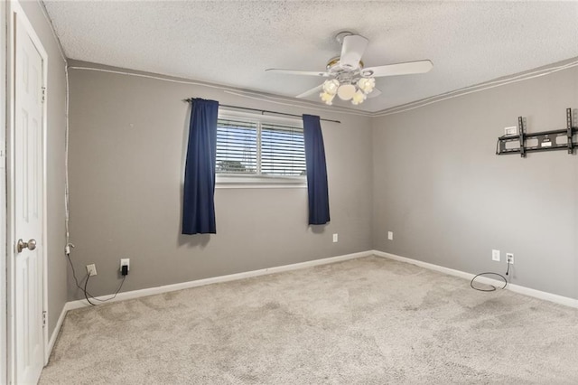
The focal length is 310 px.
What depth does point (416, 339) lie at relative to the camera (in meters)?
2.30

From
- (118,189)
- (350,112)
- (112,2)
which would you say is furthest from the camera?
(350,112)

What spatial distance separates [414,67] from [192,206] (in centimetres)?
251

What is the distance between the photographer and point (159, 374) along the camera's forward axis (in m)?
1.87

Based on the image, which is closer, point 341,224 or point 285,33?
point 285,33

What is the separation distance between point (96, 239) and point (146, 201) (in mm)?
575

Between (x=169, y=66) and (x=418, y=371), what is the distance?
3304 millimetres

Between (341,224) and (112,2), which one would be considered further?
(341,224)

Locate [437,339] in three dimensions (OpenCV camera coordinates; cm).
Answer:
(110, 109, 230)

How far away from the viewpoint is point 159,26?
234cm

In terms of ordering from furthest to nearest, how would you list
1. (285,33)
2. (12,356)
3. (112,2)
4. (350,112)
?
(350,112), (285,33), (112,2), (12,356)

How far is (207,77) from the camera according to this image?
11.2ft

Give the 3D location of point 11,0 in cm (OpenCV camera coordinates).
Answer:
(-125, -86, 139)

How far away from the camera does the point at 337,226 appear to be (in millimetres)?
4629

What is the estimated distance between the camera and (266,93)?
13.0 ft

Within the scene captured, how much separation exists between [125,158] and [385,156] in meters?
3.60

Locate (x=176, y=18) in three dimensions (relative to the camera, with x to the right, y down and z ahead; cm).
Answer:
(-81, -125, 222)

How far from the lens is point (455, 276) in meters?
3.86

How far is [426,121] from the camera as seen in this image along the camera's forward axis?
4.23 metres

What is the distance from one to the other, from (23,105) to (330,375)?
2240mm

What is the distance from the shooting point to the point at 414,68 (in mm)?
2324

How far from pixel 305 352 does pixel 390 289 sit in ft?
5.31

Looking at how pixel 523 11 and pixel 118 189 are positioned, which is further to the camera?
pixel 118 189
